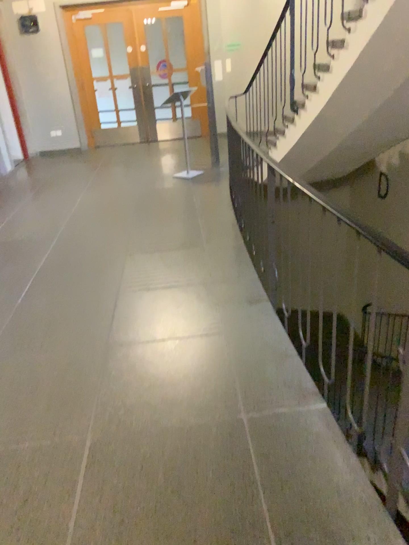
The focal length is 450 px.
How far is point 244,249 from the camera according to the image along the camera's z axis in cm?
371

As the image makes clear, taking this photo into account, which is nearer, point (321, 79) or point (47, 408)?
point (47, 408)

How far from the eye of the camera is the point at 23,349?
2.64 meters

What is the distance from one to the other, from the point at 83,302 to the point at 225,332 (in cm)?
106

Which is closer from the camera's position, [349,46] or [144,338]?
[144,338]

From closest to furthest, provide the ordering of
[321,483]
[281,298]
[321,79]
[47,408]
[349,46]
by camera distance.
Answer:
[321,483], [47,408], [281,298], [349,46], [321,79]

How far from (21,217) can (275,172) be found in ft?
11.2

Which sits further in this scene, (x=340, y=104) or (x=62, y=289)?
(x=340, y=104)

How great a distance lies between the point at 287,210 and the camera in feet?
7.44

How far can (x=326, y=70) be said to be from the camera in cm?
359

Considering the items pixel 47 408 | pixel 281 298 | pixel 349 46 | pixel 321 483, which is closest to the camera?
pixel 321 483

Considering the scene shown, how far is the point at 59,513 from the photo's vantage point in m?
1.64

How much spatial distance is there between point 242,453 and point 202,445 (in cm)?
17

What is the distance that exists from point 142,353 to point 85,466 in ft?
2.48

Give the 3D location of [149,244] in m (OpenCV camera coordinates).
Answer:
(-0.47, -0.19, 3.93)

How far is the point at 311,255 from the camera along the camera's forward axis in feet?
6.75

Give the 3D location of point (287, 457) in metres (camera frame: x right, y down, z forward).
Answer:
(0.33, 0.75, 1.78)

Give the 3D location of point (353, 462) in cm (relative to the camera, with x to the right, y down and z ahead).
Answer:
(58, 75, 173)

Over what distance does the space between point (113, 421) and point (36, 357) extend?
76 cm

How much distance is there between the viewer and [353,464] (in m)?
1.72

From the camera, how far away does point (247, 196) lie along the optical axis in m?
3.65

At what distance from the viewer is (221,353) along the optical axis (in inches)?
95.9

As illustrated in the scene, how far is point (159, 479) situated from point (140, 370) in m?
0.69
